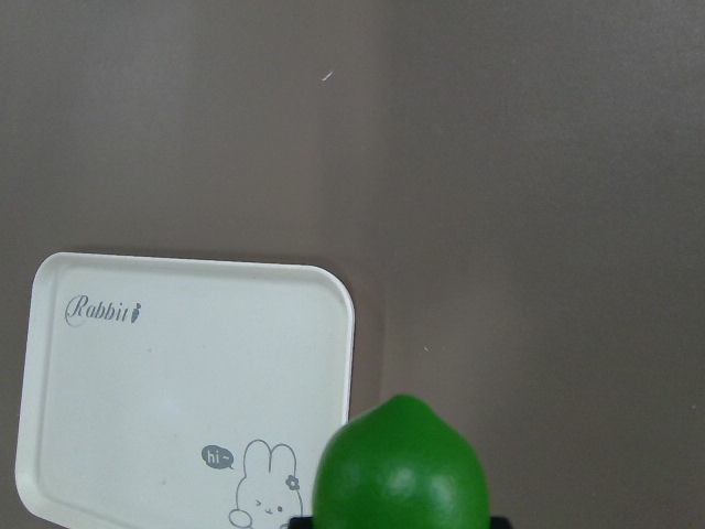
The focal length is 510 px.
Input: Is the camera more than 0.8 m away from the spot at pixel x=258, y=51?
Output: nope
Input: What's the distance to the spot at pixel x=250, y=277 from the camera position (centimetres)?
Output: 36.7 cm
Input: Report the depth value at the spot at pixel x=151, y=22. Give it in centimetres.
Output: 43.1 cm
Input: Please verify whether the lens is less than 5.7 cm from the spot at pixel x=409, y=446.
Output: nope
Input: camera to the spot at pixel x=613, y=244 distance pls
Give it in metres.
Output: 0.278 m
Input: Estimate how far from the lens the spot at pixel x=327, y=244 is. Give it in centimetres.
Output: 34.7 cm
